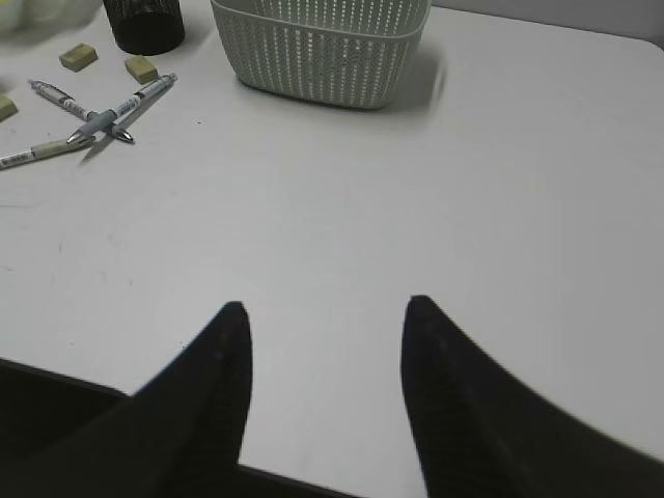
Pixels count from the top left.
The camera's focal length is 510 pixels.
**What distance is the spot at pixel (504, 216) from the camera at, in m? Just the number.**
0.446

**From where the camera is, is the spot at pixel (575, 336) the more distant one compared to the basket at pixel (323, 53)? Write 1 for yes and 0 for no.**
0

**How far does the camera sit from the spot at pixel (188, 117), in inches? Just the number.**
20.2

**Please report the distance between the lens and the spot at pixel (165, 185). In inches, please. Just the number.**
17.9

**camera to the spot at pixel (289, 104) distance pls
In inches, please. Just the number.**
21.0

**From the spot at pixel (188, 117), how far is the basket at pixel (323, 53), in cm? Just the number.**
15.1

